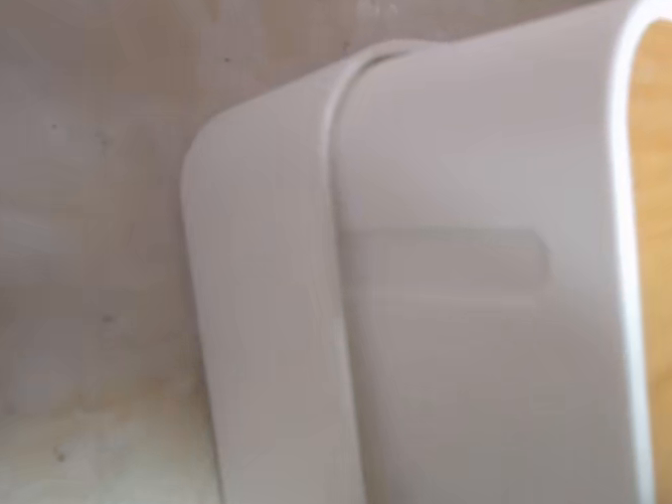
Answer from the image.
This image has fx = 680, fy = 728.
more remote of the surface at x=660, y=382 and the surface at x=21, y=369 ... the surface at x=21, y=369
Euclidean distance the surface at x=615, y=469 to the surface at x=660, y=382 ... 11 millimetres
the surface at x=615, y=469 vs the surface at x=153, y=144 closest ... the surface at x=615, y=469
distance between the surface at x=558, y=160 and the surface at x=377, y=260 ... 33 millimetres
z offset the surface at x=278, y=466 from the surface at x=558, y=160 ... 57 millimetres
